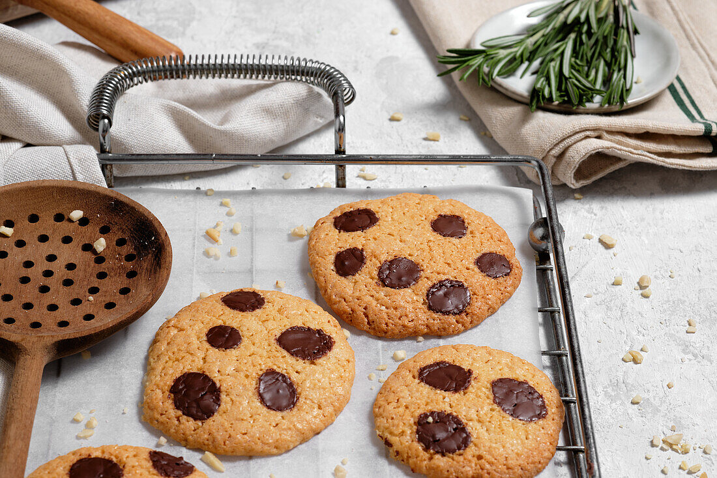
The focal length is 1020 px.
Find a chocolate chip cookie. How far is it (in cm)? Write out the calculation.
Position in the image: (411, 265)
Edges: (309, 257), (522, 272)
Span in pixels = √((522 - 309)² + (272 - 257)²) = 214 px
Actual span ≈ 8.9 cm
Depth = focal length × actual span / span in pixels = 1020 × 8.9 / 214 = 42.4 cm
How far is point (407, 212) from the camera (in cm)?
44.4
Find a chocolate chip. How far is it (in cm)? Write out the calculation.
Position in the image: (306, 342)
Edges: (276, 339), (332, 346)
Span in pixels = √((332 - 276)² + (346 - 339)²) = 56 px
Actual span ≈ 2.2 cm
Depth = focal length × actual span / span in pixels = 1020 × 2.2 / 56 = 40.1 cm
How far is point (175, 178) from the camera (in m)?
0.495
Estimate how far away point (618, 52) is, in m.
0.508
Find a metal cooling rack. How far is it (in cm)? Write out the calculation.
Position in the image: (341, 98)
Edges: (144, 59), (578, 342)
Span in pixels = √((578 - 144)² + (342 - 59)²) = 518 px
Actual span ≈ 22.7 cm
Depth = focal length × actual span / span in pixels = 1020 × 22.7 / 518 = 44.7 cm
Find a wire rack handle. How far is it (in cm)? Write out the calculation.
Position in the image: (218, 70)
Edges: (95, 87), (347, 80)
Span in pixels = √((347 - 95)² + (87 - 80)²) = 252 px
Actual span ≈ 11.6 cm
Depth = focal length × actual span / span in pixels = 1020 × 11.6 / 252 = 47.0 cm
